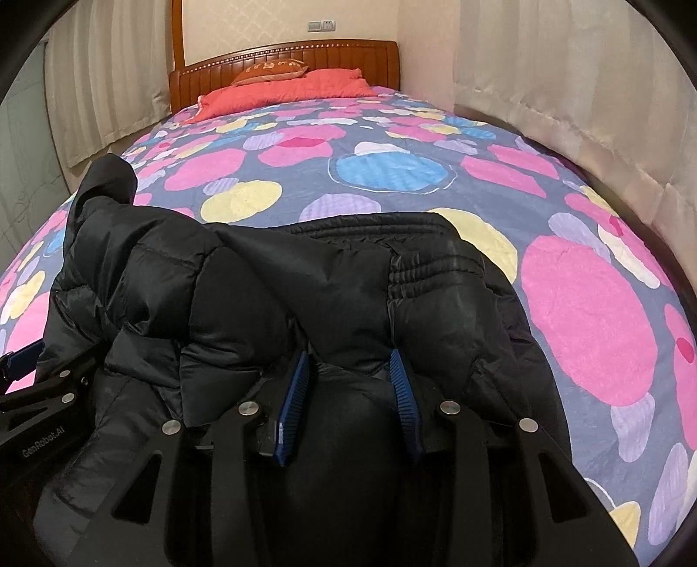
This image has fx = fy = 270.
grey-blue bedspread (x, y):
(435, 144)
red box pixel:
no red box in this image
